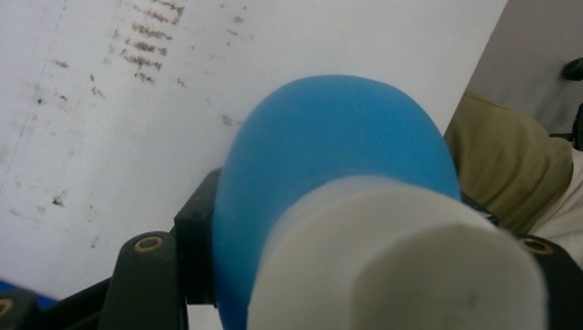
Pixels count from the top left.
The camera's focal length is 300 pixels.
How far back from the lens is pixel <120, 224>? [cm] 23.1 cm from the camera.
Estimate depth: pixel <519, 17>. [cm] About 86.7 cm.
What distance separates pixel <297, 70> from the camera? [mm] Its depth is about 227 mm.
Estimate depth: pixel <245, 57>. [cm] About 22.3 cm.
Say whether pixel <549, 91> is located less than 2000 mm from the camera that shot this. Yes
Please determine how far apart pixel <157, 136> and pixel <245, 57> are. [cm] Roughly 9.0 cm.
